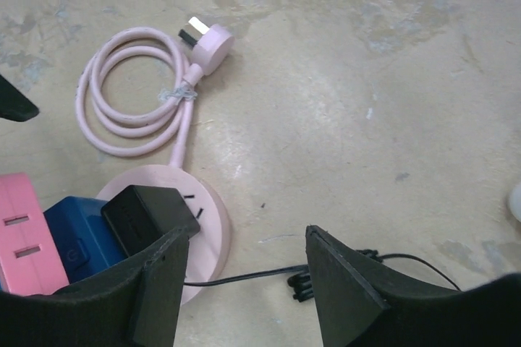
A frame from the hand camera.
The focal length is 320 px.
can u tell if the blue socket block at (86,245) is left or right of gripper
The blue socket block at (86,245)? left.
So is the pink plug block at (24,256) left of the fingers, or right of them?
From what I can see, left.
